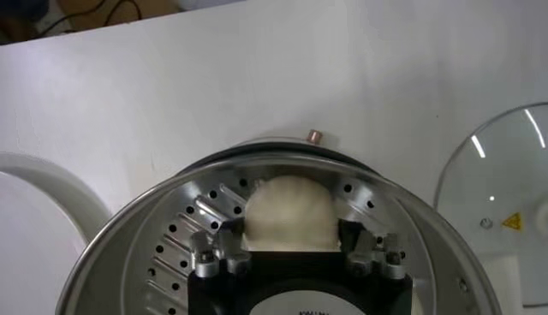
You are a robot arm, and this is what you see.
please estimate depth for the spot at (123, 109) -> 37.6 centimetres
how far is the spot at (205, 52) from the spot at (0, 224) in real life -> 36.3 centimetres
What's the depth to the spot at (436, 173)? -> 39.0 centimetres
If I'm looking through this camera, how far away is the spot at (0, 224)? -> 38.3 centimetres
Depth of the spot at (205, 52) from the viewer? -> 37.1 centimetres
